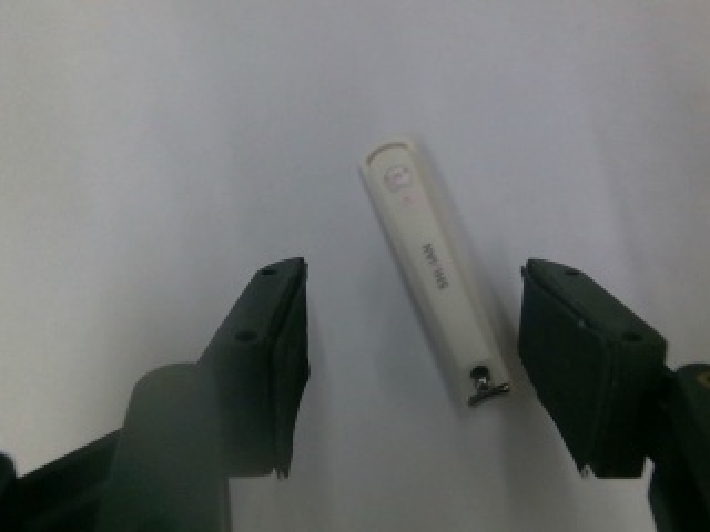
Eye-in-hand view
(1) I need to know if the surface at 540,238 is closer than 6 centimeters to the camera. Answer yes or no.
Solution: no
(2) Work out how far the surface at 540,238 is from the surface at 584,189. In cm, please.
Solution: 1.7 centimeters or so.
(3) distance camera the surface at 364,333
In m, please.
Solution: 0.130 meters or so.
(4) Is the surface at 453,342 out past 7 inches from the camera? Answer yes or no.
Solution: no
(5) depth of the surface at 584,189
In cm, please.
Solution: The camera is 12.2 centimeters from the surface at 584,189.
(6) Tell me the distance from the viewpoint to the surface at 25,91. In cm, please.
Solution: That's 15.5 centimeters.
